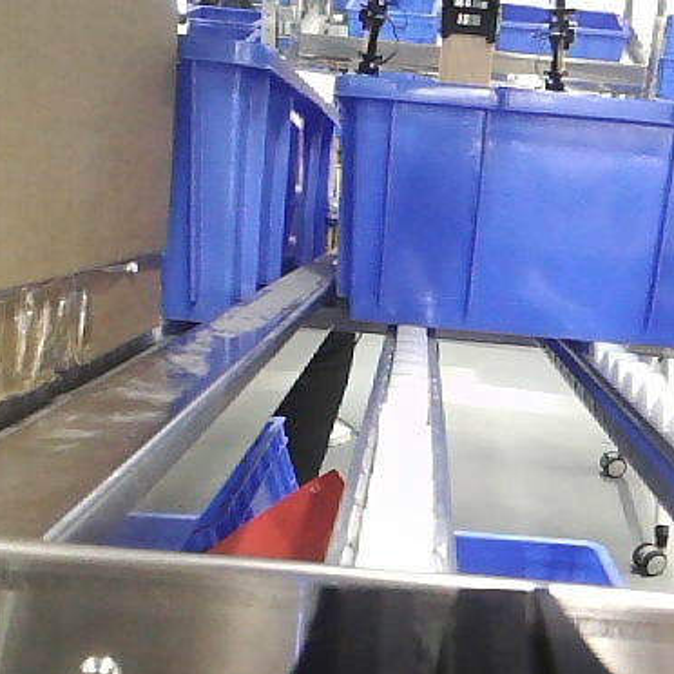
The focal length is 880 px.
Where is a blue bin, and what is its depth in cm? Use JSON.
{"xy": [602, 218], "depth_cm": 65.2}
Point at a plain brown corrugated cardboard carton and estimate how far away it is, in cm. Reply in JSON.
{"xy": [11, 125], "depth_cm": 31.9}
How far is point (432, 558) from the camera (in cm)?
25.3
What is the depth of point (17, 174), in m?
0.328
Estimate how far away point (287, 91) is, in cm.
65.6
